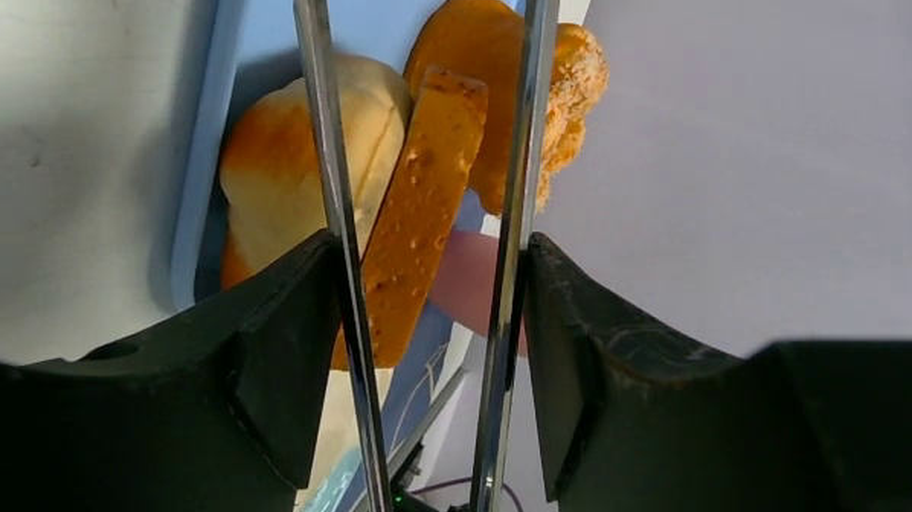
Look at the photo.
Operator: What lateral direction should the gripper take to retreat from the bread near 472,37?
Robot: left
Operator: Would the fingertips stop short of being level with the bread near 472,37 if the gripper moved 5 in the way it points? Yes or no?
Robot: yes
